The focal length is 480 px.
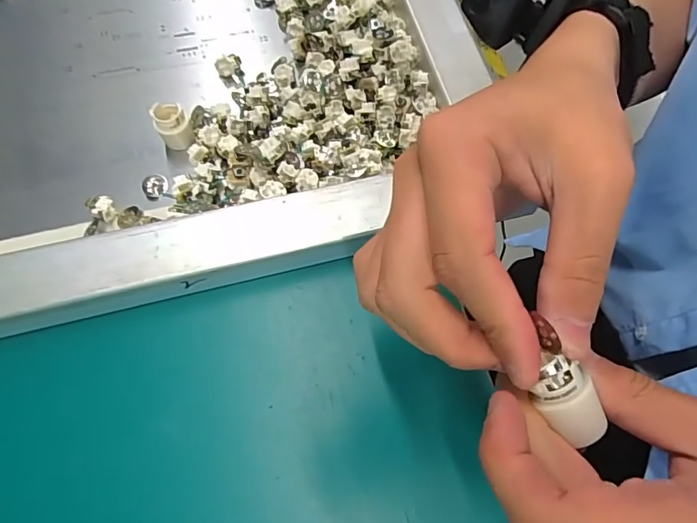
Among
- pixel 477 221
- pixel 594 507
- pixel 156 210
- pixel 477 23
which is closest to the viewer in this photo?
pixel 594 507

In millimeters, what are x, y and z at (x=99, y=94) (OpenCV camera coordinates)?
(-170, -114, 353)

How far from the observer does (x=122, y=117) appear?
0.345 metres

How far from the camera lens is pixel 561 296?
0.149 meters

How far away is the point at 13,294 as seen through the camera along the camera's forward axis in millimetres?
264

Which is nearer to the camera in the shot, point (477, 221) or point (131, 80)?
point (477, 221)

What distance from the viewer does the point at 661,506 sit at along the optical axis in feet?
0.369

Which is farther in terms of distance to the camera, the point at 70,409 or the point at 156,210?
the point at 156,210

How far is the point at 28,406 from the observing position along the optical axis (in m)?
0.272

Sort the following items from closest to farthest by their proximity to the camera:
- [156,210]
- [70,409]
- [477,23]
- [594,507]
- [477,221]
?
[594,507], [477,221], [477,23], [70,409], [156,210]

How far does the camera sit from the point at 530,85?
16.8 centimetres

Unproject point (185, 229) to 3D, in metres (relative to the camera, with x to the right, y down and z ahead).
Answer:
(-0.089, -0.017, 0.278)

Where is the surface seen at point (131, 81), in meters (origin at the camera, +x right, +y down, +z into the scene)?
(-0.150, -0.126, 0.358)

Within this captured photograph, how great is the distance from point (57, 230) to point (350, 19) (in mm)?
237

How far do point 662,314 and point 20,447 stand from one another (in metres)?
0.377

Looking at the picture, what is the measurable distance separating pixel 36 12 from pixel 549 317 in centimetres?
42.8

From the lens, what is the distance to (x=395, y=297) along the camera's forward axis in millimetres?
159

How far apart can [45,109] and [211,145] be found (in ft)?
0.390

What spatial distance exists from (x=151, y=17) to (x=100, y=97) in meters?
0.077

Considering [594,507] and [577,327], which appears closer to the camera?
[594,507]

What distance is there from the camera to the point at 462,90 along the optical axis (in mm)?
316

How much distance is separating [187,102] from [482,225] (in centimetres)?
27.6

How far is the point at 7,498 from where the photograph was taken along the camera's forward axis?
0.825 feet
